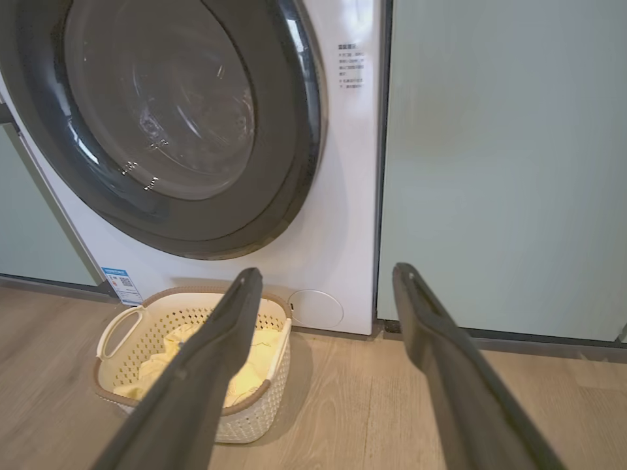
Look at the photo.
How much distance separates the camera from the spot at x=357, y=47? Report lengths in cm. I'd say 35.6 cm.
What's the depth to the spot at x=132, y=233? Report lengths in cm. Approximately 56.7 cm.
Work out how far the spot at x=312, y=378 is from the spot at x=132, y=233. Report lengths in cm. About 41.9 cm.
